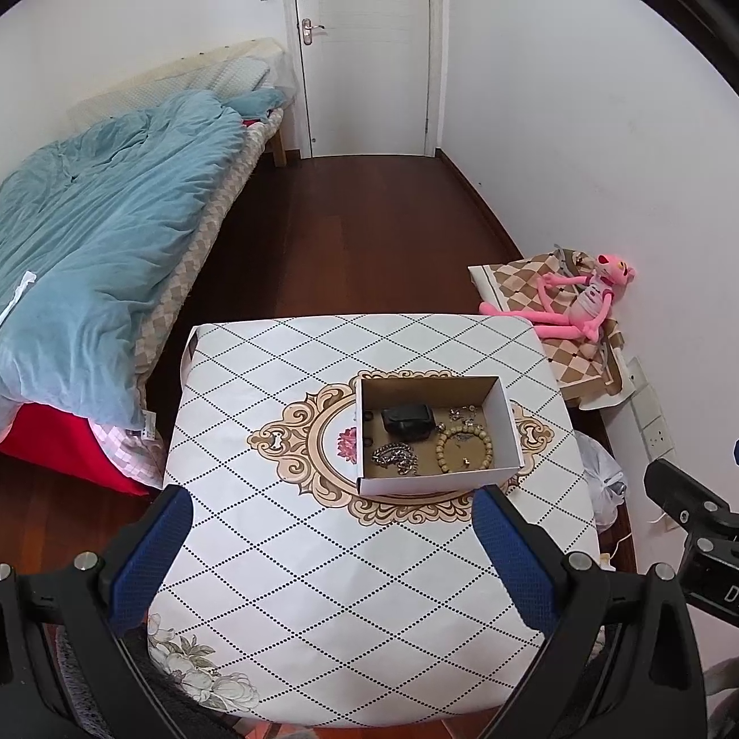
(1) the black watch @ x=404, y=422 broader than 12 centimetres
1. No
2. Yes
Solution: 1
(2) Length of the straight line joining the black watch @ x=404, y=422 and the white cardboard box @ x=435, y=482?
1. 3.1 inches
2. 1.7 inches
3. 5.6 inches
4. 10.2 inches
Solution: 1
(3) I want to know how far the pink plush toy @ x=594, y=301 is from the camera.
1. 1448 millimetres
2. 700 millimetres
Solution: 2
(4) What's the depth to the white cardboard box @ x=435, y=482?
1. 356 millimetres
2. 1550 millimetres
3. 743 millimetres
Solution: 1
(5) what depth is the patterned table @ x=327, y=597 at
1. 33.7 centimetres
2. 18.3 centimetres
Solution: 1
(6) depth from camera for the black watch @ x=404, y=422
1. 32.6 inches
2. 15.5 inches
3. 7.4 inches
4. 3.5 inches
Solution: 2
